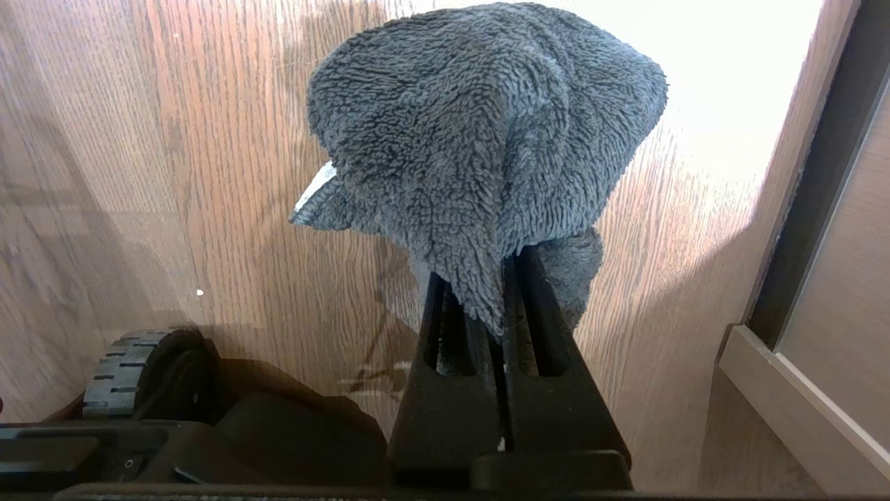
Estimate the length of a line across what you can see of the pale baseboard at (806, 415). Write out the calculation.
True size: about 7.6 cm
Edges: (783, 442), (825, 395)
Apparent size = sqrt((825 - 783)^2 + (442 - 395)^2) = 63 px
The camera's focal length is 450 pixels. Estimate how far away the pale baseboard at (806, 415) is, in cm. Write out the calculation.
Depth = focal length * true size / apparent size = 450 * 7.6 / 63 = 54.3 cm
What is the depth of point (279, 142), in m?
0.452
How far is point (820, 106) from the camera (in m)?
0.481
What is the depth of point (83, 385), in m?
0.591
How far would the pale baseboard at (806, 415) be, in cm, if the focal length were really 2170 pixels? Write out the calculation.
Depth = focal length * true size / apparent size = 2170 * 7.6 / 63 = 261.8 cm
